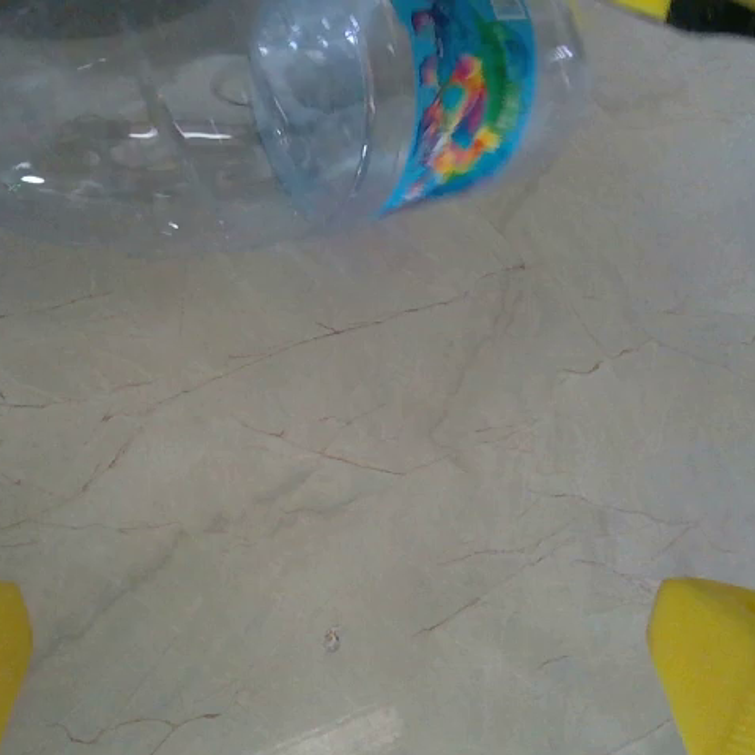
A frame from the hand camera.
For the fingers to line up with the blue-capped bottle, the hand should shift 0.031m left.
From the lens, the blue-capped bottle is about 0.148m away.
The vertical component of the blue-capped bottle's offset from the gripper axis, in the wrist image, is 0.063m up.
